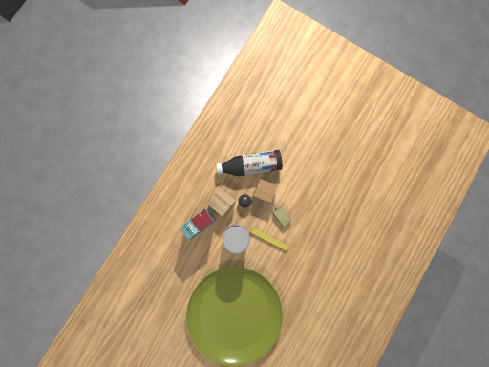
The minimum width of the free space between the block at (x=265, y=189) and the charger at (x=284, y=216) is 12 millimetres.
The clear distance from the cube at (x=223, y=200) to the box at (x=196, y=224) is 13 millimetres.
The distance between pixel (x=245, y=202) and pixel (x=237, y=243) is 134 millimetres.
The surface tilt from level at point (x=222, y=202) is 0 deg.
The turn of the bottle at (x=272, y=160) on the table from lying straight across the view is 9 deg.
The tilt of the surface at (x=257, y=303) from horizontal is 0 deg.
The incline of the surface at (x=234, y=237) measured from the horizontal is 0 deg.
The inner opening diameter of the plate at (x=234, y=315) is 251 millimetres.
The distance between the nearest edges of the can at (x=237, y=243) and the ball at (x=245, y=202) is 49 millimetres.
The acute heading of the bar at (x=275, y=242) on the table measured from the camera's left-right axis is 27 deg.
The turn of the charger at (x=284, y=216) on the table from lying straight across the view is 53 deg.
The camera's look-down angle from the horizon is 84 deg.
